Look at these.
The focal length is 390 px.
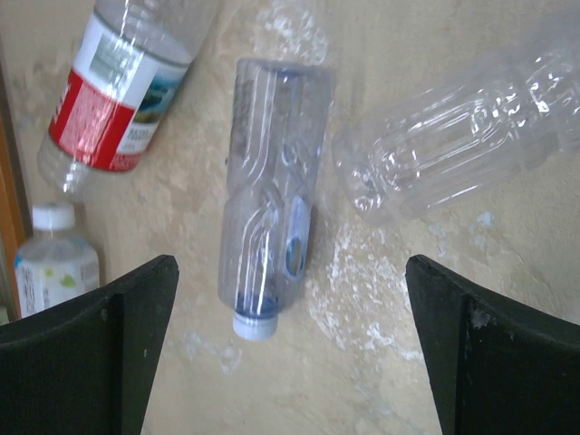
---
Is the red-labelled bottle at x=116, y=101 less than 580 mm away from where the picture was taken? Yes.
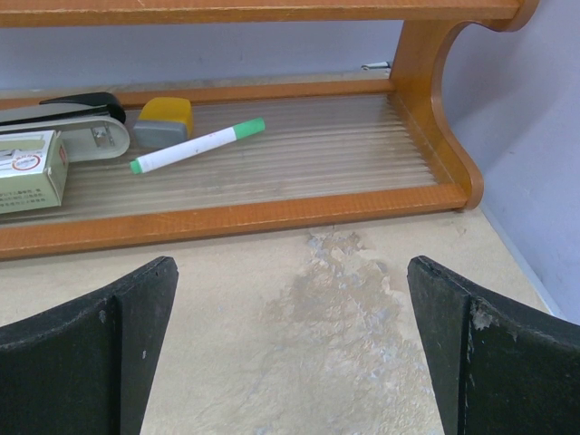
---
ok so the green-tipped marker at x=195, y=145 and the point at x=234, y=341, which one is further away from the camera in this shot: That's the green-tipped marker at x=195, y=145.
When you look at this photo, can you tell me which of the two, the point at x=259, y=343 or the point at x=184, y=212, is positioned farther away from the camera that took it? The more distant is the point at x=184, y=212.
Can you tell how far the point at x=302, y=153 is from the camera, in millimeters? It's about 366 mm away.
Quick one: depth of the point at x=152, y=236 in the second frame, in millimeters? Depth: 280 mm.
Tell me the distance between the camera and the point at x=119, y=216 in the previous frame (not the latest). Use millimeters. I'd say 341 mm.
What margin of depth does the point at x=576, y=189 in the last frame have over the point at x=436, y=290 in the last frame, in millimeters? Close to 185 mm.
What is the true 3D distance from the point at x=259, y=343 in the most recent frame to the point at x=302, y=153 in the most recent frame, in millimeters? Around 184 mm.
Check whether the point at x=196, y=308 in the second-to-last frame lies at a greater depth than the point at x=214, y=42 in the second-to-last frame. Yes.
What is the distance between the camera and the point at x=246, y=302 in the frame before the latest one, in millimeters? That's 261 mm.
